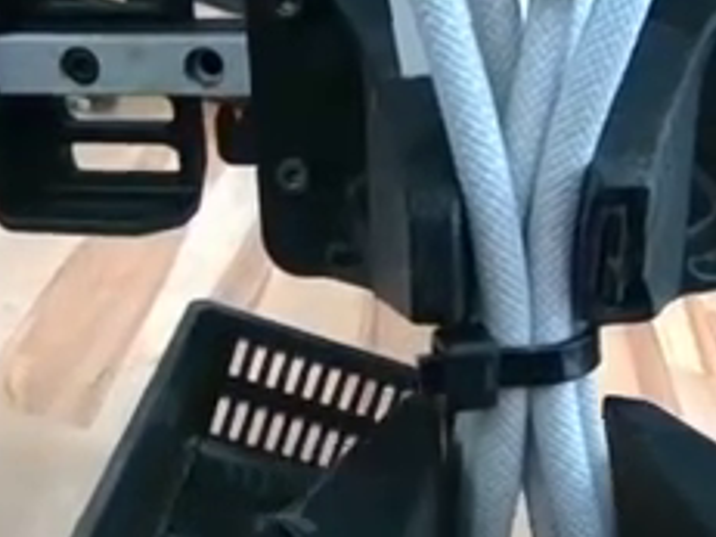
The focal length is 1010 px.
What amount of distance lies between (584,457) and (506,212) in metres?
0.02

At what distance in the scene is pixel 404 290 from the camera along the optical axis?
8.6 centimetres

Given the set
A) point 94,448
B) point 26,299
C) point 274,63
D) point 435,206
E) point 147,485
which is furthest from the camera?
point 26,299

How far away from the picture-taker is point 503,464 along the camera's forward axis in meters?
0.09

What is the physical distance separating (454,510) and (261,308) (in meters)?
0.38

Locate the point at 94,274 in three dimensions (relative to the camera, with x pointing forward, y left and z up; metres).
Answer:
(0.453, 0.114, -0.003)

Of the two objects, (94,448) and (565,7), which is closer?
(565,7)

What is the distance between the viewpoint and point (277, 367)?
1.200 ft

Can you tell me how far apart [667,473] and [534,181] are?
0.03 metres

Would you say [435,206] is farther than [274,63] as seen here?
No

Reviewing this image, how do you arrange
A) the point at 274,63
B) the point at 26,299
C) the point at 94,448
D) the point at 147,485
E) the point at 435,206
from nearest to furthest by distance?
the point at 435,206
the point at 274,63
the point at 147,485
the point at 94,448
the point at 26,299

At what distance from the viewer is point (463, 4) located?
84mm

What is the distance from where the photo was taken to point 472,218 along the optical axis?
84 mm

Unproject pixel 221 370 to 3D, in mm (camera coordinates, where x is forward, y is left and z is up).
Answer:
(365, 48, -36)

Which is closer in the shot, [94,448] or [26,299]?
[94,448]

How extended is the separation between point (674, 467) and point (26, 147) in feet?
0.42

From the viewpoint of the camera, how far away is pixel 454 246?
82 millimetres

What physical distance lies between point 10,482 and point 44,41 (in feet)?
0.71

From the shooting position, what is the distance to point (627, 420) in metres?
0.10

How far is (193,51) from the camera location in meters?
0.16

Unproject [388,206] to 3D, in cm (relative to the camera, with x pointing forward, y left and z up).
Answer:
(8.9, -0.3, 0.5)

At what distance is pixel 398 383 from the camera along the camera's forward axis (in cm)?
36.5
